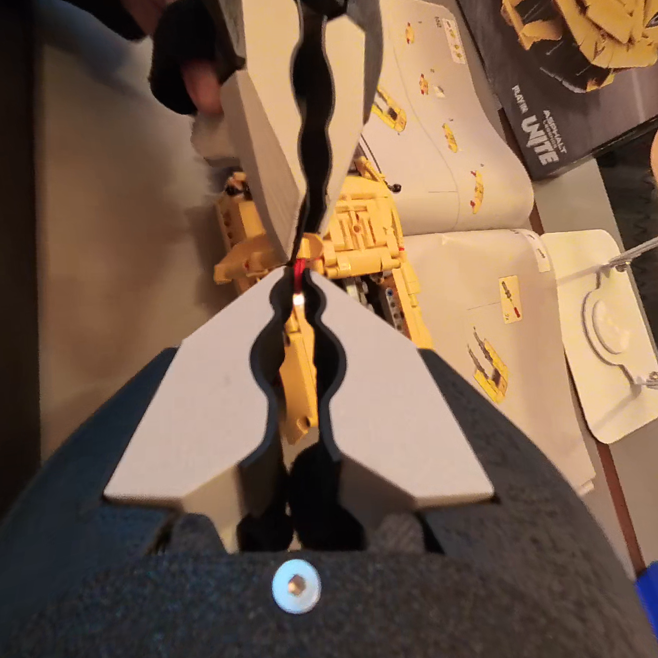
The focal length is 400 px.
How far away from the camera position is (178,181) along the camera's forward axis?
0.260 meters

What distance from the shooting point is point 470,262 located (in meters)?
0.364

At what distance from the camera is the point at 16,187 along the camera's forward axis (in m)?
0.199

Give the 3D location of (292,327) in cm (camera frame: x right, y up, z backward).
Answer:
(-2.3, 0.2, -23.1)

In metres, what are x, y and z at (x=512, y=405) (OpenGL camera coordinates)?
(0.163, -0.067, -0.374)

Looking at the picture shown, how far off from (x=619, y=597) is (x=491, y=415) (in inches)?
1.23

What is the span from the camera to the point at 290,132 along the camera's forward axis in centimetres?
13.6

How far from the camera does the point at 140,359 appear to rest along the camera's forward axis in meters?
0.230

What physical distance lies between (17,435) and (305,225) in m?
0.172

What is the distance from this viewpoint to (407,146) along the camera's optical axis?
13.58 inches

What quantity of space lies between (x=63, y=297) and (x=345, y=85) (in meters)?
0.186

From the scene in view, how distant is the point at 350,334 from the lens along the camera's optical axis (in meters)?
0.101

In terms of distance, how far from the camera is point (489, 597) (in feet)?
0.169

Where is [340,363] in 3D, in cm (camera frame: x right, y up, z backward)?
(0.2, -0.8, -9.4)

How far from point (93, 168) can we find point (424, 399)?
0.828 feet

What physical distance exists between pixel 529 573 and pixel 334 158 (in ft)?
0.461

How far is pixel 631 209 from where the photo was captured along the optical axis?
205.1 cm
